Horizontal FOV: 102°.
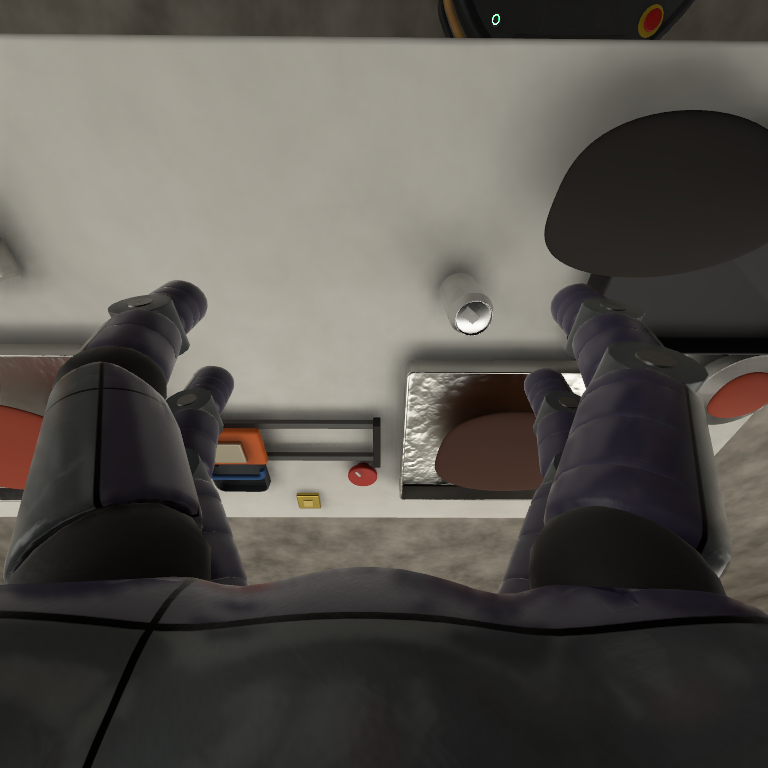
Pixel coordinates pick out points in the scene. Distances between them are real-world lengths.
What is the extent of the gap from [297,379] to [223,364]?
0.140m

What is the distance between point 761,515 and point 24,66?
12.577ft

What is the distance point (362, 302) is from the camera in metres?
0.516

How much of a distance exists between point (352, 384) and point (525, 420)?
33.6 cm

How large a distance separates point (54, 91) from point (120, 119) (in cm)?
7.1

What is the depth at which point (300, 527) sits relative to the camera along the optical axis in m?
2.264

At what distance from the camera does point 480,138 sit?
39.2cm

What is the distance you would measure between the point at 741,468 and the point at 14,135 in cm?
317.8

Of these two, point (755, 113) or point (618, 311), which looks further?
point (755, 113)

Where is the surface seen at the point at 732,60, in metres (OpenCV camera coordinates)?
(0.400, -0.371, 0.352)

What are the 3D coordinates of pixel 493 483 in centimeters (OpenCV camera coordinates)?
(23.7, 21.6, 66.4)

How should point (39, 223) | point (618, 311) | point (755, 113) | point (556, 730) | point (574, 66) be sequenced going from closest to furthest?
point (556, 730)
point (618, 311)
point (574, 66)
point (755, 113)
point (39, 223)

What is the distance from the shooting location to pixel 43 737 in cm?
2.2

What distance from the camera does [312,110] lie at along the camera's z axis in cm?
37.6

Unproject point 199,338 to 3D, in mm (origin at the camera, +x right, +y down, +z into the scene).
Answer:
(-333, -82, 554)

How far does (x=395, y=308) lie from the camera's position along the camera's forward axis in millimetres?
522

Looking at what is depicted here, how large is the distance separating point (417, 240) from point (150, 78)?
36.8cm

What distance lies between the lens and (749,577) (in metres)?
2.750

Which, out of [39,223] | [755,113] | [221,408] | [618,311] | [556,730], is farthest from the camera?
[39,223]

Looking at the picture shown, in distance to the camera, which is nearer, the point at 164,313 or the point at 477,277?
the point at 164,313

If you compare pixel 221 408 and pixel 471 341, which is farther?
pixel 471 341

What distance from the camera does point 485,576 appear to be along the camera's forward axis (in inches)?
107.40

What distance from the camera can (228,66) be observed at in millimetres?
354
